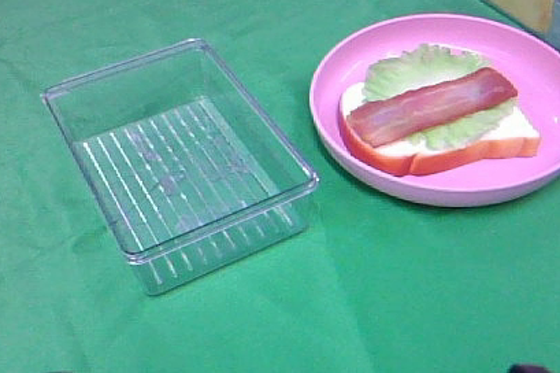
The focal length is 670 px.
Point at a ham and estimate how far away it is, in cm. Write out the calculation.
Position in the image: (381, 121)
Edges: (354, 130), (506, 79)
Size in pixels = sqrt((506 - 354)**2 + (130 - 79)**2) = 160 px
Actual size ~ 12.7 cm
Depth = focal length * actual size / size in pixels = 670 * 12.7 / 160 = 53.2 cm
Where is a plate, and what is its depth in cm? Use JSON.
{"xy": [557, 104], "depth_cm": 52.8}
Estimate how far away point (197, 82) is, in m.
0.558
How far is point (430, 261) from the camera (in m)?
0.449
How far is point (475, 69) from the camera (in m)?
0.536
